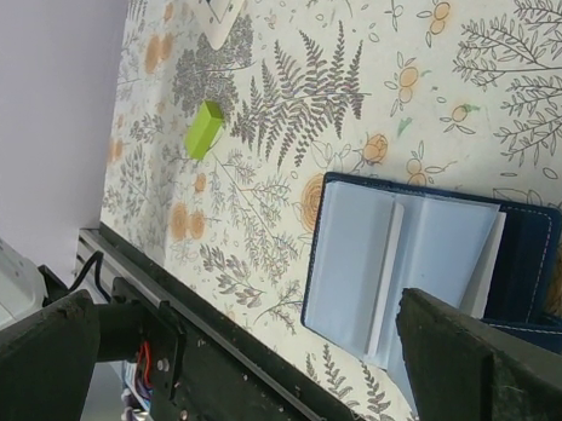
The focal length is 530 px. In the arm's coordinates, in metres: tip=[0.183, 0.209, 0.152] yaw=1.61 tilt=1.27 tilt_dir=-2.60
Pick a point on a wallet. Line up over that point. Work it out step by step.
Wallet: at (350, 264)
Where the gripper would land: (504, 298)
Offset right in the picture ≈ -0.098 m
Offset up in the picture ≈ 0.021 m
Picture right, in the arm's axes = (cos(yaw), sin(yaw)) = (cos(1.61), sin(1.61)) = (-0.039, 0.999)
Picture up, in the arm's axes = (-sin(yaw), cos(yaw)) = (-0.999, -0.039)
Move = offset right × picture right + offset up × picture up = -0.098 × (-0.039, 0.999) + 0.021 × (-0.999, -0.039) = (-0.017, -0.099) m
New position = tip + move = (0.183, 0.209) + (-0.017, -0.099) = (0.166, 0.110) m
Length of the move = √((-0.017)² + (-0.099)²) = 0.100 m
Lined up already (within 0.02 m)? 0.100 ≥ 0.02, so no
